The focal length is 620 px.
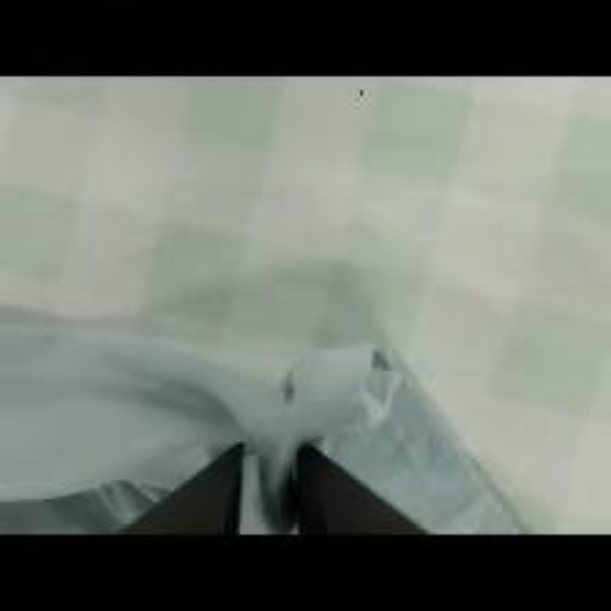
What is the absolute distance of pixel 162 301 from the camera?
0.283 meters

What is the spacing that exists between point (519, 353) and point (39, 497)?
0.220 m

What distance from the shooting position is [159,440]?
0.278m

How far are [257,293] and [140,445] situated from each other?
0.086 metres

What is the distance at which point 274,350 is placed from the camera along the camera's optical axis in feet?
0.922

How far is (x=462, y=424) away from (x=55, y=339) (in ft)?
0.611

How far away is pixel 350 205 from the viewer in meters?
0.271

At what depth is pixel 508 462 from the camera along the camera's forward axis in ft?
0.870

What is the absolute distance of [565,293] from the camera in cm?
26.0

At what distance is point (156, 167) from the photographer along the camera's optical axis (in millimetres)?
281

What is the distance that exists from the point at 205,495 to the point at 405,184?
172mm

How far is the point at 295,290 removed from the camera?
27.5 centimetres

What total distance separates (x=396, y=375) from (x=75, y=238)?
159 mm

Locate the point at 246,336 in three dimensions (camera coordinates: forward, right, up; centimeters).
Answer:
(27.8, -0.8, 0.1)

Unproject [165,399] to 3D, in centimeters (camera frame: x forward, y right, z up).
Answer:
(28.0, -4.5, -2.7)

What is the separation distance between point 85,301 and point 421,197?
157mm

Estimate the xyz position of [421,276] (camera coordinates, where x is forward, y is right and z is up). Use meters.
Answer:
(0.267, 0.067, 0.027)

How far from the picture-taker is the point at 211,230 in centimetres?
27.9
